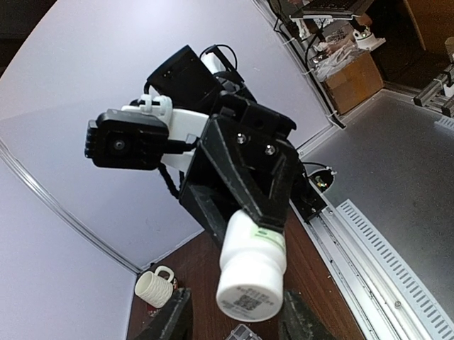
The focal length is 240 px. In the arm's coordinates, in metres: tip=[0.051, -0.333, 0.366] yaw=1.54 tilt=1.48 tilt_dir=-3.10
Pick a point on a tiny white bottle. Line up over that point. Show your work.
Tiny white bottle: at (250, 295)
Spot straight below the gripper: (236, 300)
Gap right in the picture ≈ 0.012 m
Gap up in the picture ≈ -0.006 m (measured parallel to the ground, though from here the point appears above the landing spot)
Picture right, in the arm's axes = (cos(yaw), sin(yaw)) = (cos(1.54), sin(1.54)) = (0.031, 1.000)
Picture up, in the arm's axes = (-sin(yaw), cos(yaw)) = (-1.000, 0.031)
Move = gap right * picture right + gap up * picture up = 0.012 * (0.031, 1.000) + (-0.006) * (-1.000, 0.031) = (0.006, 0.012) m
Goal = tip + move = (0.051, -0.333) + (0.006, 0.012) = (0.057, -0.321) m
Length of the move = sqrt(0.006^2 + 0.012^2) = 0.013 m
Lined up before the move (within 0.02 m)? 0.013 < 0.02, so yes
